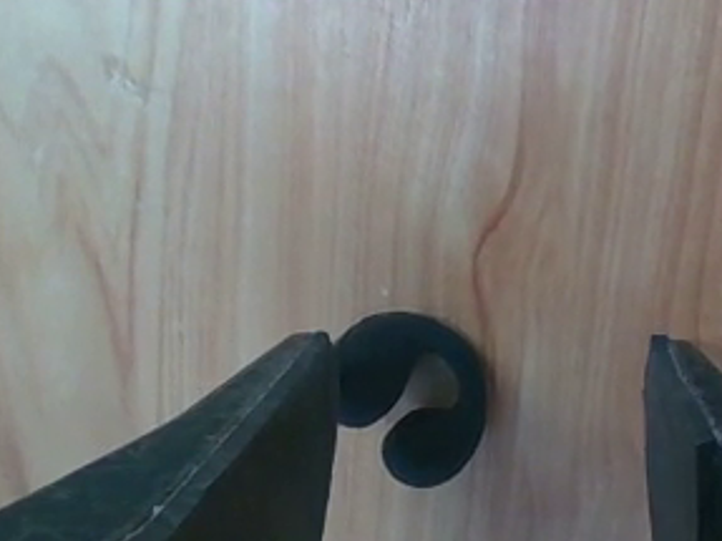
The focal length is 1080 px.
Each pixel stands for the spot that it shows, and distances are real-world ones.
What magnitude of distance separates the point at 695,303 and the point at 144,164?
88mm

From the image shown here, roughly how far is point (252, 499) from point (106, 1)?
90mm

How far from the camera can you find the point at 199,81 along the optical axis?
0.551ft

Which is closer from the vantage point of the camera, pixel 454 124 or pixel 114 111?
pixel 454 124

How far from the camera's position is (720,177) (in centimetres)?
14.0

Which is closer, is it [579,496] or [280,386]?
[280,386]

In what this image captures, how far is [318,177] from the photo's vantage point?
16.5cm

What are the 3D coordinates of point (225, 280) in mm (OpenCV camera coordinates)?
(-21, 1, 178)

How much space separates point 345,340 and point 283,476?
4.3 centimetres

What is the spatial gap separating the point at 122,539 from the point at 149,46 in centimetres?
10.1

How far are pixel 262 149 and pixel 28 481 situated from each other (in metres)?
0.08

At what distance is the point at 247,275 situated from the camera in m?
0.18

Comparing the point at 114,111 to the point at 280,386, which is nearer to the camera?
the point at 280,386

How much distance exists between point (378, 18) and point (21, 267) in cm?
8.0

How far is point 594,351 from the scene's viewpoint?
0.509 feet

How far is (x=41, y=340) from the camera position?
0.648 ft

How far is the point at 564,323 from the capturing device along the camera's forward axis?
156 mm

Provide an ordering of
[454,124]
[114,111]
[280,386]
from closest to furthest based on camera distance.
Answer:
[280,386], [454,124], [114,111]

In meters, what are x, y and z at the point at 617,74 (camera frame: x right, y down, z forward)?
(0.035, -0.026, 0.141)

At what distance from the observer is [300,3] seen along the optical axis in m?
0.16

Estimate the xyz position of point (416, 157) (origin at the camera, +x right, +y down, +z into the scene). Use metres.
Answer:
(0.009, -0.017, 0.157)

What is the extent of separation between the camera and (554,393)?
16.0 cm

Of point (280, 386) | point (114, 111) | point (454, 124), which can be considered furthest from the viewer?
point (114, 111)
